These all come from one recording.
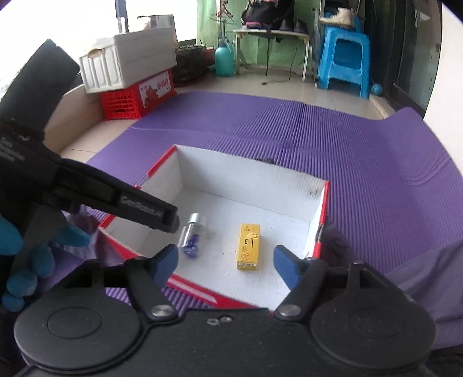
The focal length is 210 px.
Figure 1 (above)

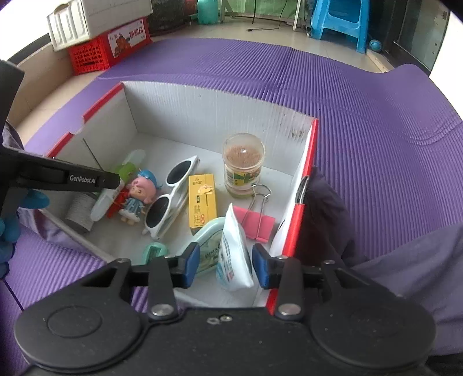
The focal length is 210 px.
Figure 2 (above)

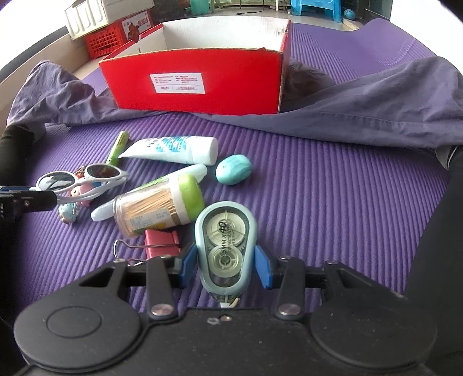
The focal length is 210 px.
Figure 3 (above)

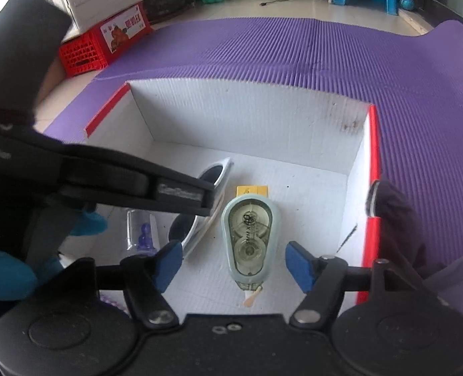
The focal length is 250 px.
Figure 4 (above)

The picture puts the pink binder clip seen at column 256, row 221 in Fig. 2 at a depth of 24.9 cm.
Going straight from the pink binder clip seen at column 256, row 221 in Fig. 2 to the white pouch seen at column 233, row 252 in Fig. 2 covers 12.0 cm.
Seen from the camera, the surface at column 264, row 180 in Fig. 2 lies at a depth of 30.1 cm.
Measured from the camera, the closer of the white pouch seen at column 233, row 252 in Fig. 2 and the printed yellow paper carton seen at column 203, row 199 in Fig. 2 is the white pouch.
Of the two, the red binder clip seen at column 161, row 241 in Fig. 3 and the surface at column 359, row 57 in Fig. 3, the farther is the surface at column 359, row 57 in Fig. 3.
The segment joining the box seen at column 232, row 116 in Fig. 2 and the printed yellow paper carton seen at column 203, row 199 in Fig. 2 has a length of 11.2 cm.
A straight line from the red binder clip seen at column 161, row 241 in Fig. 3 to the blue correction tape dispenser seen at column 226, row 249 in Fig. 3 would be 7.2 cm long.
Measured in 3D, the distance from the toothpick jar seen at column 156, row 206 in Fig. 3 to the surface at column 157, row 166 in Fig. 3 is 9.7 cm.
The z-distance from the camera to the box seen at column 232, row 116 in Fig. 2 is 26.1 cm.
